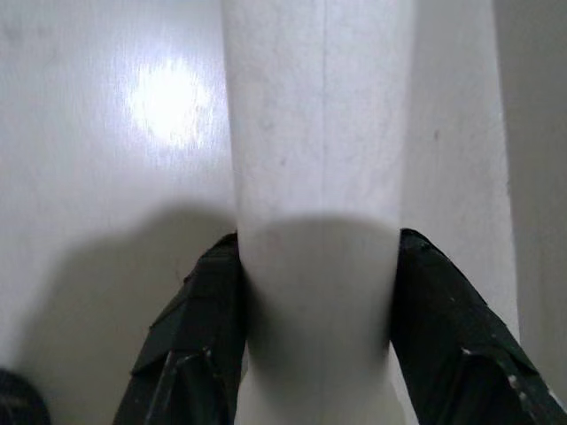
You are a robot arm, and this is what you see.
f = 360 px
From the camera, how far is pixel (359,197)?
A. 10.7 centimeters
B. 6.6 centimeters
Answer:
B
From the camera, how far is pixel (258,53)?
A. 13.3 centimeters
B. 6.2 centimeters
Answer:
B
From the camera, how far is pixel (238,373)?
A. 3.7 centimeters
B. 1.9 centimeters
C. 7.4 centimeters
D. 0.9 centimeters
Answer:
C
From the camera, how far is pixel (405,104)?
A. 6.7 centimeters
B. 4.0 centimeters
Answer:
A
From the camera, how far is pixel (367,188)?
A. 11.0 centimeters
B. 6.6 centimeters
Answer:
B
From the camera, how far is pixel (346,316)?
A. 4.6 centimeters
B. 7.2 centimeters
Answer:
B
